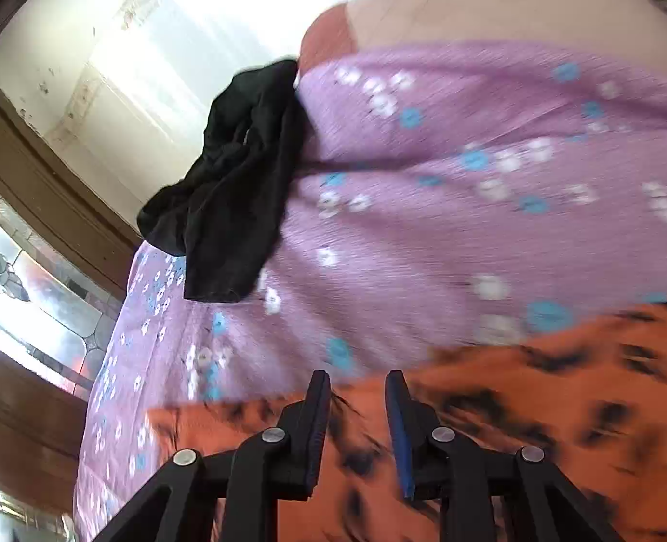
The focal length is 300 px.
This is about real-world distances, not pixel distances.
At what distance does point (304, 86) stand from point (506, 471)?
0.372 metres

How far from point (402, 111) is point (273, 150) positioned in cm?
15.2

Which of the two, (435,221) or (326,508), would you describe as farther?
(435,221)

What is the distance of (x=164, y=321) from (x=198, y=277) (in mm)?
97

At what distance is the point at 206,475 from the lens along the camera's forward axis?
6.1 cm

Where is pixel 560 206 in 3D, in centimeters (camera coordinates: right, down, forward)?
(15.4, -4.9, 15.8)

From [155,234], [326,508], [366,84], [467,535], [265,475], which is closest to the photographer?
[467,535]

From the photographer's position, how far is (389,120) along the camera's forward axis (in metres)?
0.270

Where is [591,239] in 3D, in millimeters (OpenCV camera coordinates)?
(159, -25, 133)

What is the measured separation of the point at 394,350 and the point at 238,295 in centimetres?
17.1

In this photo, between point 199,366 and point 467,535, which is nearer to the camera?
point 467,535

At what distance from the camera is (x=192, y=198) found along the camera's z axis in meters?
0.314

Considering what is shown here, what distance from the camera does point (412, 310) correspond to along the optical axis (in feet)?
0.562

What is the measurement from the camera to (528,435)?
0.087m

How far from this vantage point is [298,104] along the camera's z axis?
1.066 ft

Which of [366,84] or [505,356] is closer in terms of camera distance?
[505,356]

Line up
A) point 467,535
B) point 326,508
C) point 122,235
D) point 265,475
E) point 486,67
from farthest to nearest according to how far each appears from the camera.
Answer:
point 122,235 > point 486,67 > point 326,508 > point 265,475 > point 467,535

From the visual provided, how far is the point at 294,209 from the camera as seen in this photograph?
0.965 ft

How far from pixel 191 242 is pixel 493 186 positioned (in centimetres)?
30.3

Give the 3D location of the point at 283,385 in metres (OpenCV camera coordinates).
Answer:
(-0.035, 0.077, 0.188)

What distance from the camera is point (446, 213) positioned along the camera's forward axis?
0.201 meters

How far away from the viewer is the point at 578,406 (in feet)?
0.272

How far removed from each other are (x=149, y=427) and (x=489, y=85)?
477 millimetres
